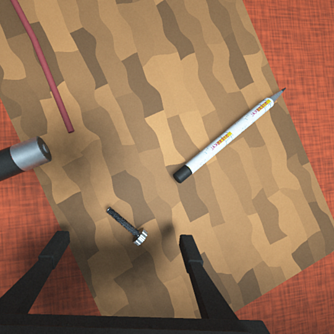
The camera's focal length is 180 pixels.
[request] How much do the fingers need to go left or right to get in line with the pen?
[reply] 87 mm to the right
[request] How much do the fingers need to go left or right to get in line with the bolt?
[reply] 10 mm to the right
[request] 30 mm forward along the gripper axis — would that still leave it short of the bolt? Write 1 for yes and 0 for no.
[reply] 0
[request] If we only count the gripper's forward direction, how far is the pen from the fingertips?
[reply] 44 mm
